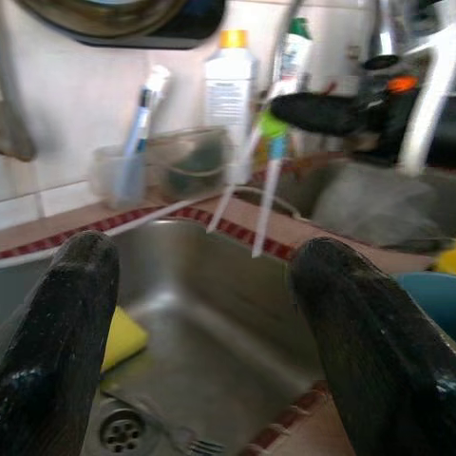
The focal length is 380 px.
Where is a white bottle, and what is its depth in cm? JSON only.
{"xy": [231, 70], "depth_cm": 55.2}
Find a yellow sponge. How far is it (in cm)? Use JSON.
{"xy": [128, 337], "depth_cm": 49.3}
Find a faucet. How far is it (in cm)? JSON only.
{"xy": [421, 118], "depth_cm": 23.9}
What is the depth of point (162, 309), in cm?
55.8
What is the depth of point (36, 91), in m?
0.466
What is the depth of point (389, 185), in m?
0.709
